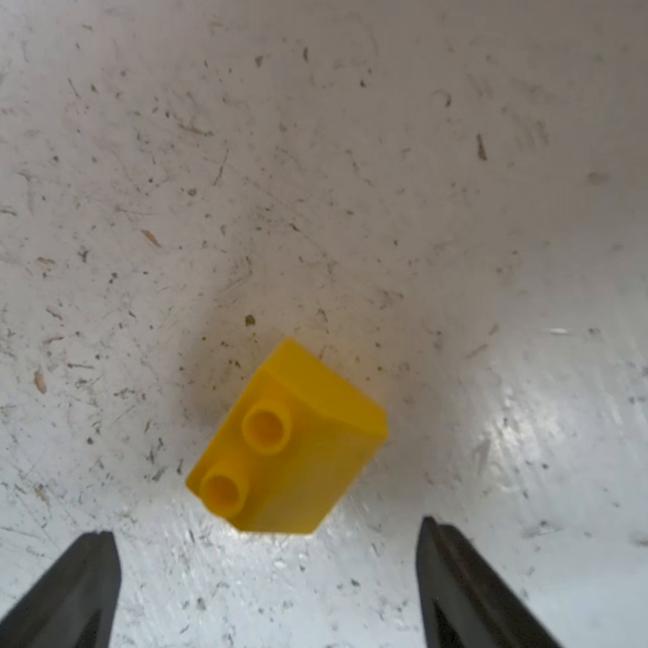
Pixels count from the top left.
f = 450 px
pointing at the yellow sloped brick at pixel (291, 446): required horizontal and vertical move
right by 0.6 centimeters, then up by 2.2 centimeters
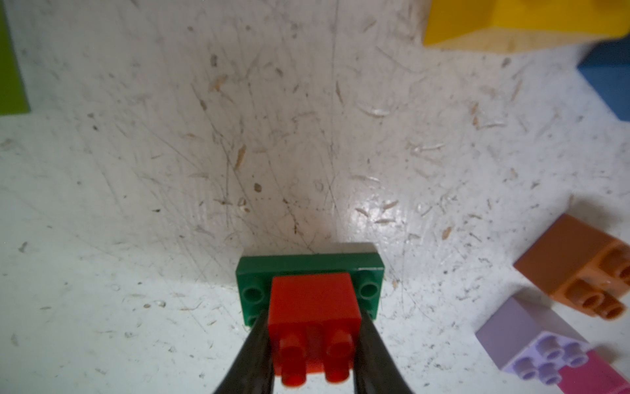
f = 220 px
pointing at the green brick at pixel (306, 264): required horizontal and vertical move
left by 0.3 centimeters, then up by 2.2 centimeters
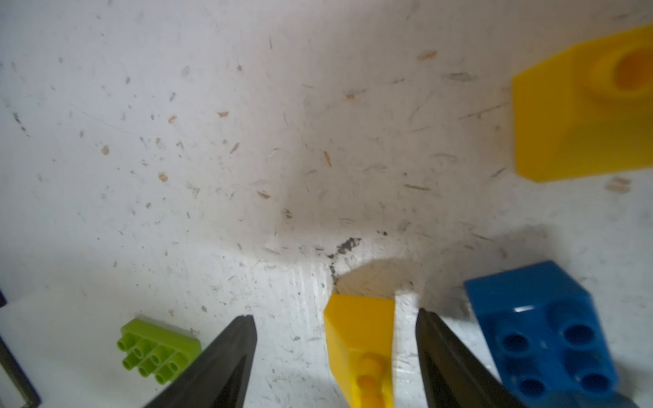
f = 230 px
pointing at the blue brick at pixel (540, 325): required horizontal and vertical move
right by 6.7 centimeters, then up by 2.1 centimeters
